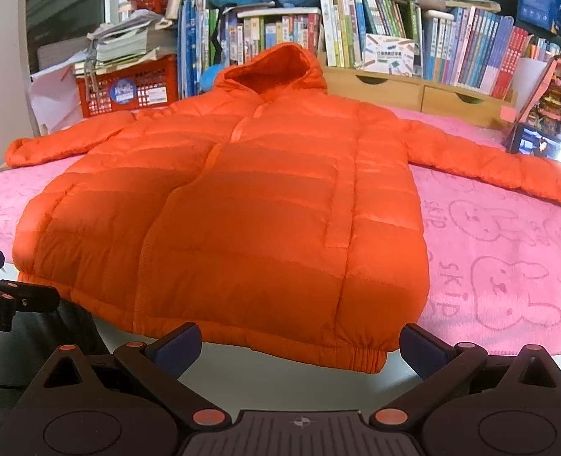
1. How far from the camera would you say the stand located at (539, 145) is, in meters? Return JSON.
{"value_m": 0.420}
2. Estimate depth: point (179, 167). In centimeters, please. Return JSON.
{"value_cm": 31.2}
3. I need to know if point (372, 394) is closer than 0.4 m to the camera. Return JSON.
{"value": true}
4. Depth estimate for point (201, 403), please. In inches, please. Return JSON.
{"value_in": 2.3}
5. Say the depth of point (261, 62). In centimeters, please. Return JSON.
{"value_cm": 57.0}
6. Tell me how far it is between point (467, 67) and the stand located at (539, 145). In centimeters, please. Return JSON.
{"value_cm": 28.4}
